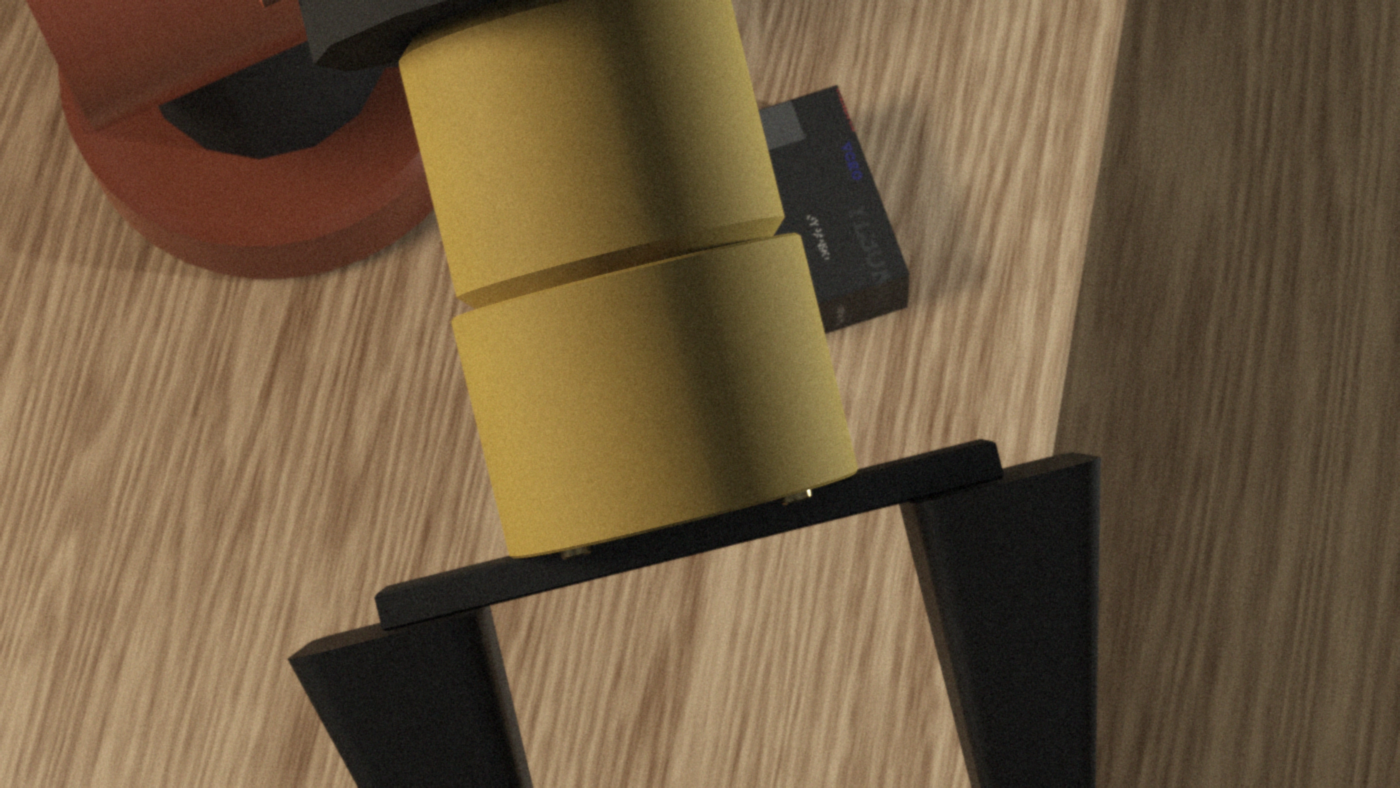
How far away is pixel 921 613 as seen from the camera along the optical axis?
87.5 centimetres

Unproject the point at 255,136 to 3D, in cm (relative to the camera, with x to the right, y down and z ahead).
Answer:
(-13.4, -7.7, 88.2)

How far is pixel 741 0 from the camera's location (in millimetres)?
946

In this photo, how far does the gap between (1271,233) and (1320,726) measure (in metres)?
0.304

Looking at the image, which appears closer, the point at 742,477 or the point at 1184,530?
the point at 742,477

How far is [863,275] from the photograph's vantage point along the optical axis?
880 mm

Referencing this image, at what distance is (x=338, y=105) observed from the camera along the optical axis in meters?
0.887

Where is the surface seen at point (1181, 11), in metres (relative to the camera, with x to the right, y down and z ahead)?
(0.299, -0.238, 1.822)

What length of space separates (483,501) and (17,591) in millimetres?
144

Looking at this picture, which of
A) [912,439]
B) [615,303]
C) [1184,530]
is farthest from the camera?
[1184,530]

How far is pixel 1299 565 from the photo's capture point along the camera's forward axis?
169.9 centimetres

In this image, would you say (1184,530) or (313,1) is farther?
(1184,530)

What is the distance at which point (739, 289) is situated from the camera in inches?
17.01

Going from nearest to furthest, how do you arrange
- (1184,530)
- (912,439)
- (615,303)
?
(615,303) < (912,439) < (1184,530)

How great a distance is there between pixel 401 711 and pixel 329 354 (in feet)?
1.587

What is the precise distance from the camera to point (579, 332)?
16.85 inches

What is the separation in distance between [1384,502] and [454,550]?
948 millimetres

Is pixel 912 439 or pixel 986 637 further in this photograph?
pixel 912 439

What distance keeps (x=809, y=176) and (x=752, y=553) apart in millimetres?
116

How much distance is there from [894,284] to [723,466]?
46.2cm

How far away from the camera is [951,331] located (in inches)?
35.62

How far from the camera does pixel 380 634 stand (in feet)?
1.452

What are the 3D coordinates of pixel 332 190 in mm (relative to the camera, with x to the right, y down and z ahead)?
(-112, -62, 892)
